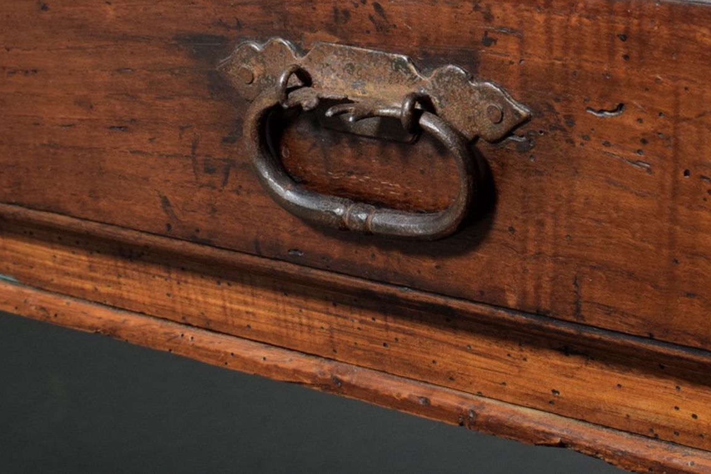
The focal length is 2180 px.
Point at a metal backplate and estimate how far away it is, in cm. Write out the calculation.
Position in the image: (377, 83)
Edge pixels: (231, 54), (528, 114)
Apparent size = √((528 − 231)² + (114 − 54)²) = 303 px
Physical size ≈ 11.7 cm
Depth = focal length × physical size / apparent size = 2180 × 11.7 / 303 = 84.2 cm
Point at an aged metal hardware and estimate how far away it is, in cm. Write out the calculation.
Position in the image: (367, 114)
Edge pixels: (218, 66), (502, 138)
Apparent size = √((502 − 218)² + (138 − 66)²) = 293 px
Physical size ≈ 11.3 cm
Depth = focal length × physical size / apparent size = 2180 × 11.3 / 293 = 84.1 cm
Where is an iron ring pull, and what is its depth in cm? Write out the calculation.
Position in the image: (347, 205)
Edge pixels: (248, 148), (472, 201)
Apparent size = √((472 − 248)² + (201 − 148)²) = 230 px
Physical size ≈ 8.9 cm
Depth = focal length × physical size / apparent size = 2180 × 8.9 / 230 = 84.4 cm
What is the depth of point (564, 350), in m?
0.873
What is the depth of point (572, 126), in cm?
81.6
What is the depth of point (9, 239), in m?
0.989
